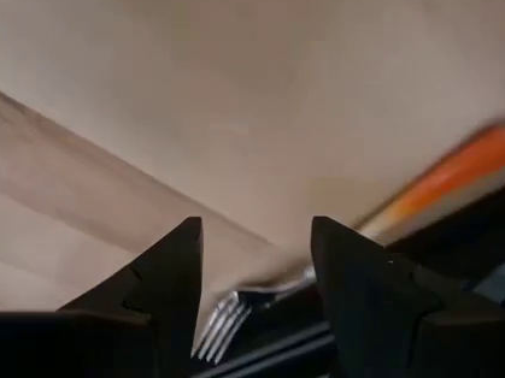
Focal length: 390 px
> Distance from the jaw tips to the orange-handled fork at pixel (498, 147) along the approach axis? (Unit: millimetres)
18 mm
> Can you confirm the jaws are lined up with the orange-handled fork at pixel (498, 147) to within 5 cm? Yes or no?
No
